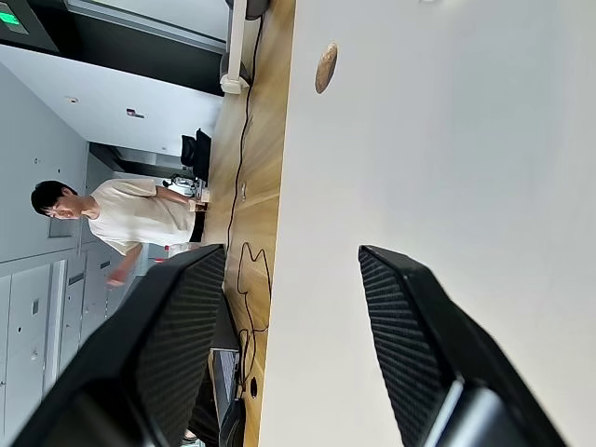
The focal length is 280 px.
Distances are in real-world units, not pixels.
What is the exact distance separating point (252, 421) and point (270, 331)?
0.495 ft

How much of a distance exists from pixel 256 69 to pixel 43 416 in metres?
0.773

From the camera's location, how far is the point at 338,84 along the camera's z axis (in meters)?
0.277

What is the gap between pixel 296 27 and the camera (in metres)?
0.413

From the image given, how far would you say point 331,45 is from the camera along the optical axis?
302mm

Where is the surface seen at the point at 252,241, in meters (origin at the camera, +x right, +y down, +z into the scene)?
(-0.093, 0.005, 0.558)

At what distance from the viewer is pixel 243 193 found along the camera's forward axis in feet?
2.244

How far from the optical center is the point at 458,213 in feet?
0.461

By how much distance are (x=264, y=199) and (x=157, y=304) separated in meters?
0.453

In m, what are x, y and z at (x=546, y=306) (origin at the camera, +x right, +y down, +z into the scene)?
(0.091, 0.025, 0.104)

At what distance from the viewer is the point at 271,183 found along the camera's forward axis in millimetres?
467

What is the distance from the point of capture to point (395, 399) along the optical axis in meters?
0.074

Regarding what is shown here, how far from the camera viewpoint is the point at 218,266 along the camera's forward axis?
0.315 feet

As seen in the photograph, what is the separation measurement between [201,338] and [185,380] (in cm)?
1.2

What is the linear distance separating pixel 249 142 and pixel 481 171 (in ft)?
2.058

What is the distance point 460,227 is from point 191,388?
0.438 ft

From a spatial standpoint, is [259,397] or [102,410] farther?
[259,397]

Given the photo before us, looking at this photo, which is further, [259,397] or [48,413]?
[259,397]

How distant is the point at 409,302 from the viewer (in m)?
0.064

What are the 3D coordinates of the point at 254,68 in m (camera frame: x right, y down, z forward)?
(-0.110, -0.417, 0.690)
